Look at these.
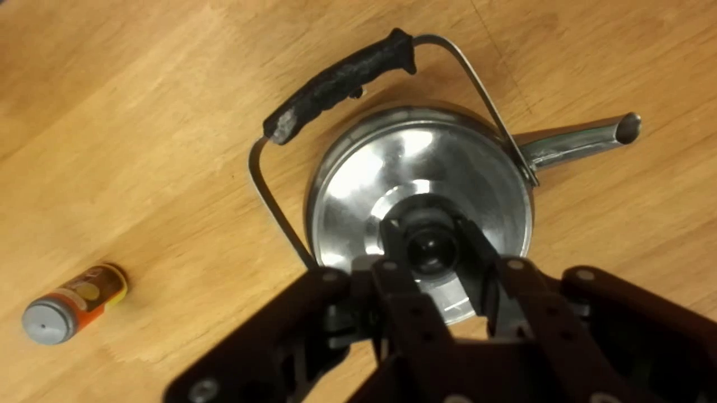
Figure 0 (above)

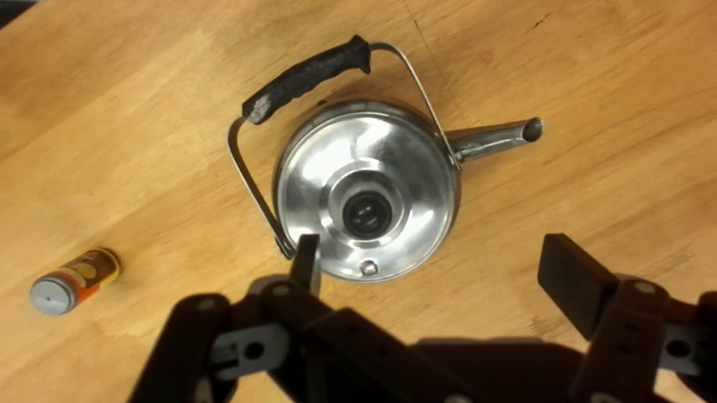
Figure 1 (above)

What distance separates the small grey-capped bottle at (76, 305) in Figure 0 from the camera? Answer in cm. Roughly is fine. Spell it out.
Twenty-three centimetres.
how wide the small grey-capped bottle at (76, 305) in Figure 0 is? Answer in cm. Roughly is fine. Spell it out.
Three centimetres.
